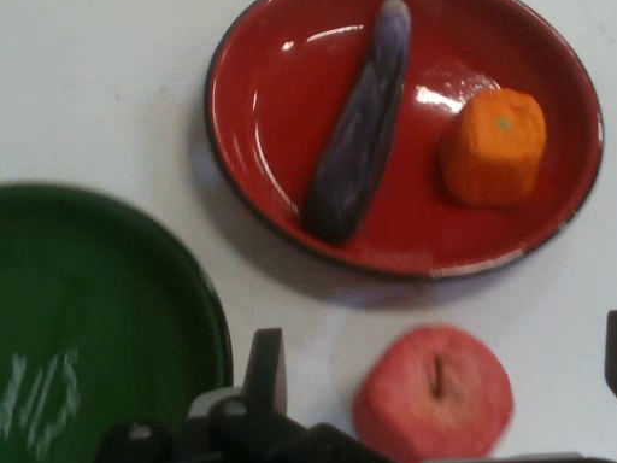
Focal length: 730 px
<question>how far between the spot at <511, 326> and the spot at <497, 434>
Give it in mm.</question>
<answer>Around 101 mm.</answer>
<question>Of the spot at <36, 387> and the spot at <292, 95>, which lies nearer to the camera?</question>
<answer>The spot at <36, 387>.</answer>
<question>what depth is the spot at <597, 141> at
Give it in mm.</question>
<answer>Around 438 mm.</answer>
<question>Depth reading at the spot at <171, 111>, in mm?</question>
<answer>Around 469 mm.</answer>
<question>Please tell me the depth of the spot at <497, 434> as seen from the camera. Give it in mm.</question>
<answer>Around 324 mm.</answer>
<question>The spot at <292, 95> from the spot at <36, 387>, distance, in mm?</question>
<answer>Around 237 mm.</answer>
<question>Estimate the distance between the camera and the spot at <418, 268>. Give it in mm.</question>
<answer>Around 393 mm.</answer>
